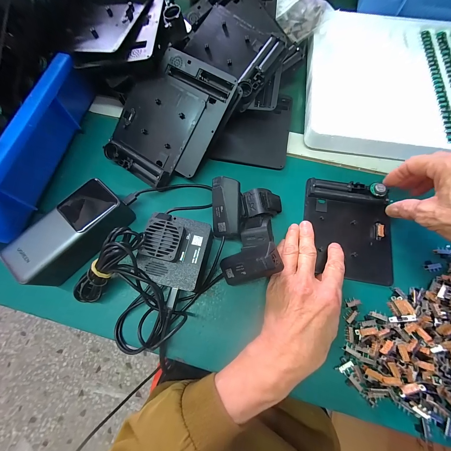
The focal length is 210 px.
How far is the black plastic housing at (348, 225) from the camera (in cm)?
27.3
